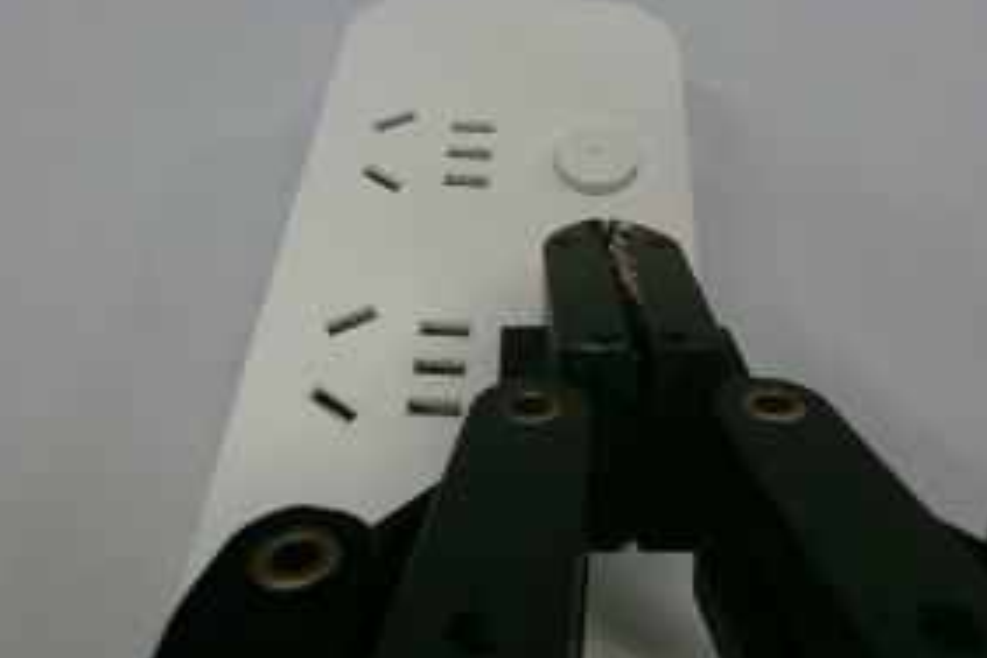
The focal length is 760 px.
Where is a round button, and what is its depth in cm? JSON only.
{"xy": [596, 159], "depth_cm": 13.1}
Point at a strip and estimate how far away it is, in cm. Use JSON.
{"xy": [481, 225], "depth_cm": 12.4}
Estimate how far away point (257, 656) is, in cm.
5.0
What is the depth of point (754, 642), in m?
0.067
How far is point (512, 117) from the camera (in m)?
0.140
